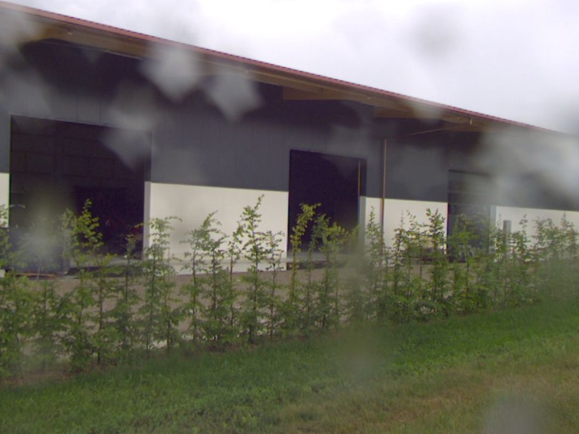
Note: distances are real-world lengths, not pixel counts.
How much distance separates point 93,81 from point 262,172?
30.6 feet

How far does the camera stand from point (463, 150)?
44571 millimetres

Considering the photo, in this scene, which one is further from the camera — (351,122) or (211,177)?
(351,122)

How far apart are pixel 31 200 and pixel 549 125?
1282 inches

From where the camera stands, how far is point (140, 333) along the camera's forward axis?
825cm

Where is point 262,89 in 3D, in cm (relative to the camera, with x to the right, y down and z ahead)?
(-124, -556, 3224)

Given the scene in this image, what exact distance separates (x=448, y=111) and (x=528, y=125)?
6630 millimetres

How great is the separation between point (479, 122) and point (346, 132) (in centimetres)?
949

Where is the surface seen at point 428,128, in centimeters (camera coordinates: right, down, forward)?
(700, -433, 3721)

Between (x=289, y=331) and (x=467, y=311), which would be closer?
(x=289, y=331)

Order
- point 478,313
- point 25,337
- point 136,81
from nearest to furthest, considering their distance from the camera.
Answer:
point 25,337 < point 478,313 < point 136,81

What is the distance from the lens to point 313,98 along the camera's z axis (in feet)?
114

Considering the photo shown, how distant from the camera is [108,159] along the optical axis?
2018 inches

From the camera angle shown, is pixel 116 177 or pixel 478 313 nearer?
pixel 478 313

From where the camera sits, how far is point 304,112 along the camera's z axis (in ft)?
112

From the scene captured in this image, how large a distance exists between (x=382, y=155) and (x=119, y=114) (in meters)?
16.7

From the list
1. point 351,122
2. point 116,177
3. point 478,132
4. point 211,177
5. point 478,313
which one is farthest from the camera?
point 116,177

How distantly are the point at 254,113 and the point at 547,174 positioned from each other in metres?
29.1

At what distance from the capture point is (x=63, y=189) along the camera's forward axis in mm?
48548

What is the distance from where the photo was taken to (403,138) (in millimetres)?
40320

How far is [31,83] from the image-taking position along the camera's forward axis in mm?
23962

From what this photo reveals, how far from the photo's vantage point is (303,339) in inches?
383

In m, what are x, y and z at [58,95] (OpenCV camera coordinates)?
(-8.30, -4.21, 24.74)
